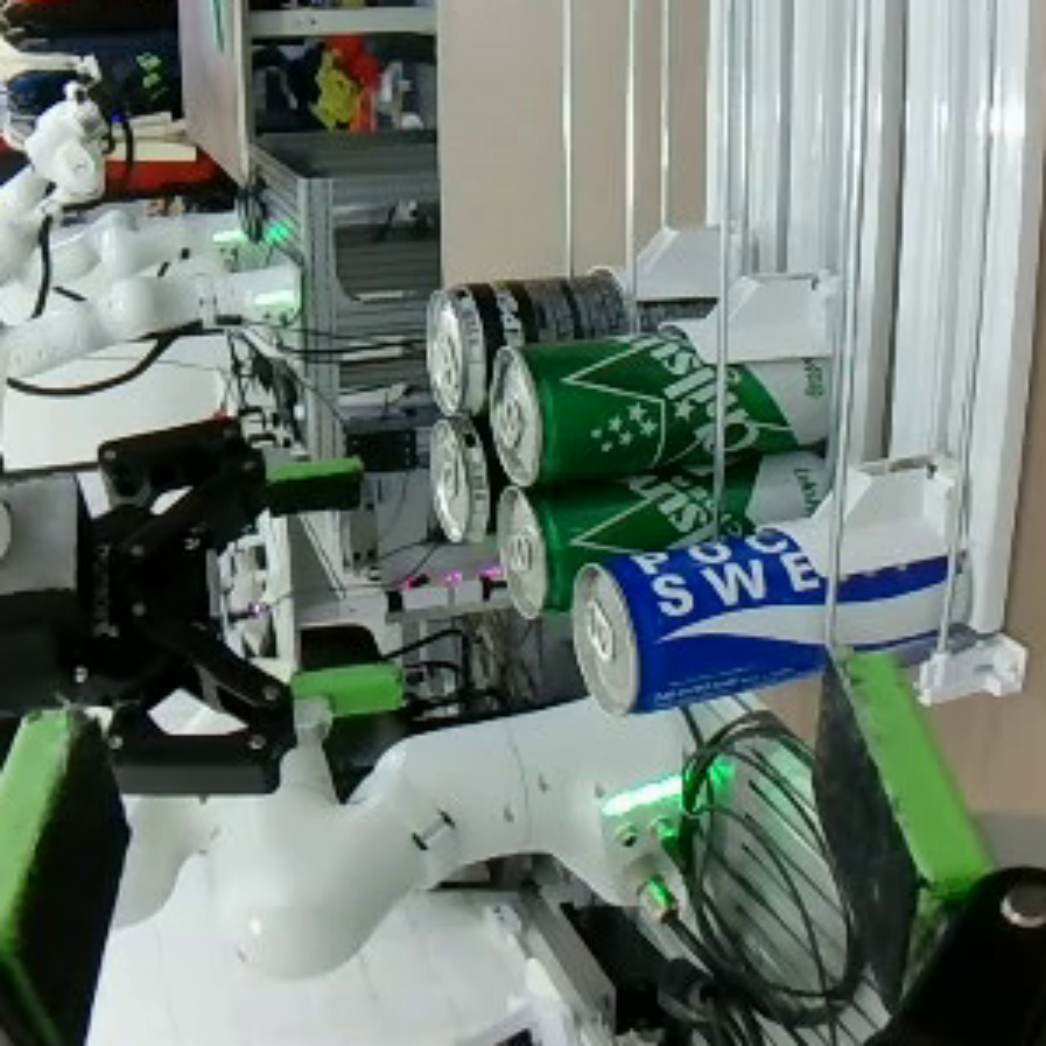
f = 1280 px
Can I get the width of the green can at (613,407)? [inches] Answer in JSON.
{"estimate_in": 2.0}
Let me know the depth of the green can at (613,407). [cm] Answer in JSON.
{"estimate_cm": 46.1}
